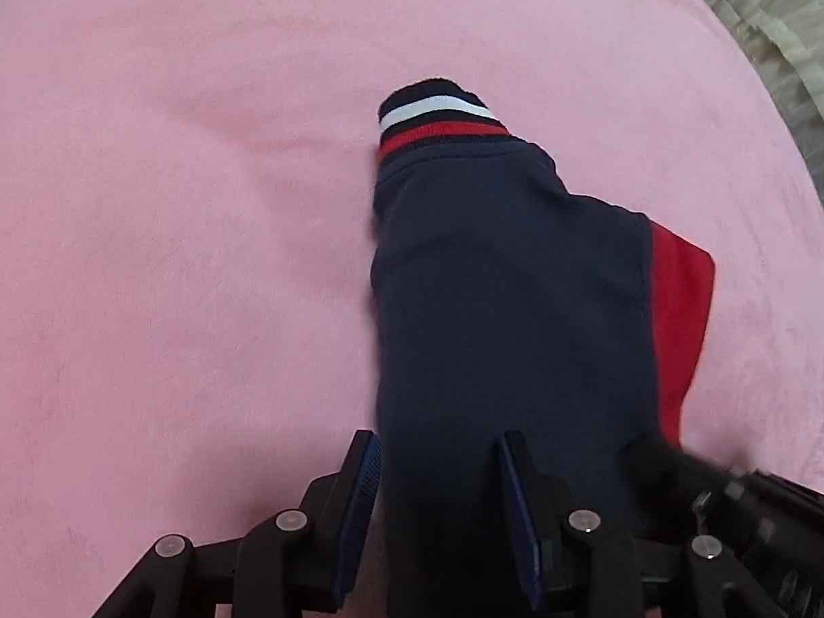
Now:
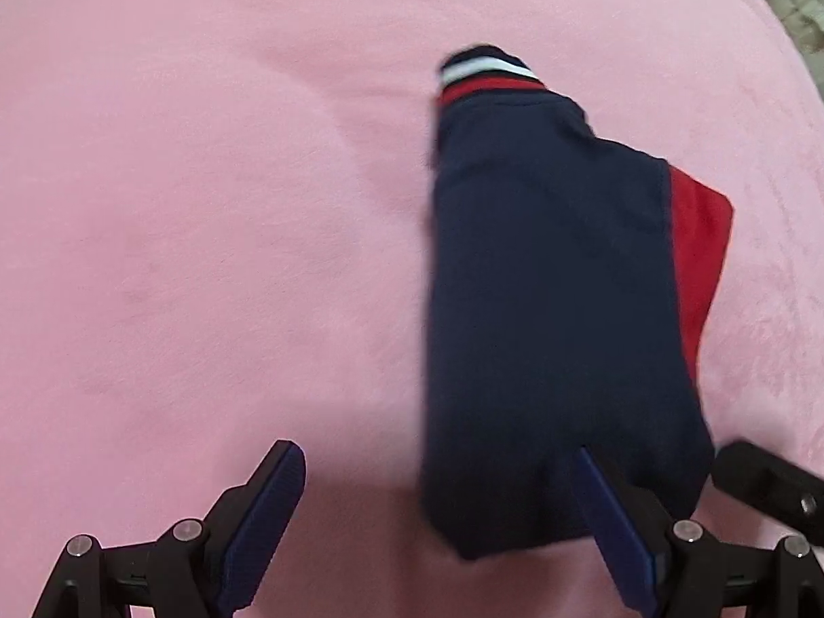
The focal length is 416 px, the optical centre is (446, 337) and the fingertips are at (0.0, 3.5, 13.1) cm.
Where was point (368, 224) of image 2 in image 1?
[295, 311]
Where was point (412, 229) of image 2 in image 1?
[347, 312]
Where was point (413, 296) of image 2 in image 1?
[353, 389]
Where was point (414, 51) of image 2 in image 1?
[342, 93]
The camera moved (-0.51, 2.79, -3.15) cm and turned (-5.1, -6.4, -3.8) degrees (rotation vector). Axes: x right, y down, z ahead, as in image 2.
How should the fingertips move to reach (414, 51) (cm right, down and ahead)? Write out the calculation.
Match in image 1: (342, 93)
Lens distortion: too large to triangulate
Depth ≈ 22.5 cm
Right of the camera ≈ -2.1 cm
Down from the camera ≈ -18.8 cm
From the fingertips = (right, down, depth) - fingertips = (-2.1, -18.8, 22.5) - (0.0, 3.5, 13.1) = (-2.1, -22.3, 9.4) cm
Between the fingers? no
